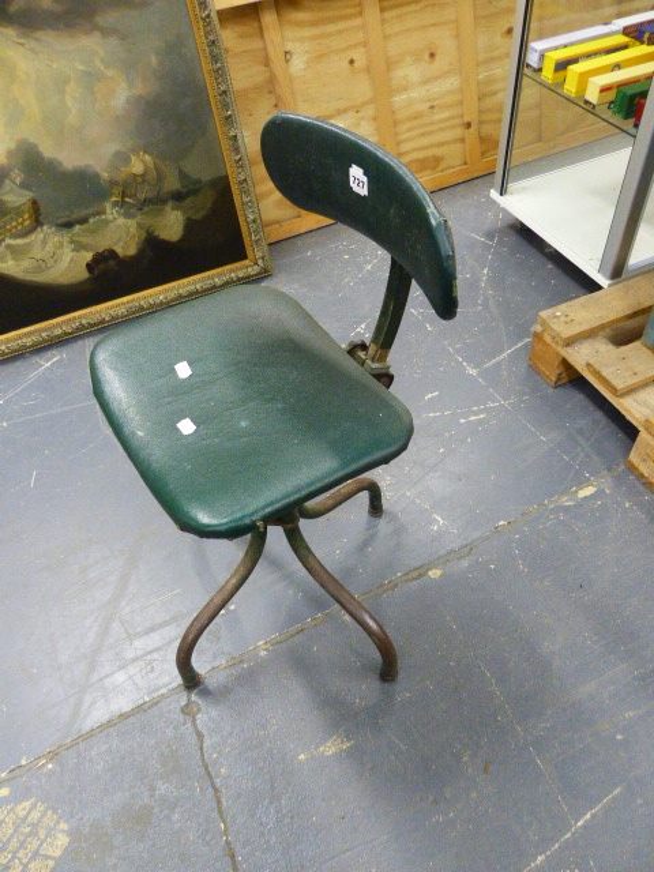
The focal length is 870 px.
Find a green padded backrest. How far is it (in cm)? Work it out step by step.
Position in the image: (363, 196)
Edges: (270, 120), (455, 275)
Span in pixels = √((455 − 270)² + (275 − 120)²) = 241 px
Actual span ≈ 31.0 cm
Depth = focal length × actual span ÷ span in pixels = 870 × 31.0 ÷ 241 = 111.9 cm
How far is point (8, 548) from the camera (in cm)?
159.5
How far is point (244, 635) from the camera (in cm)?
145.6
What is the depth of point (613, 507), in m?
1.543
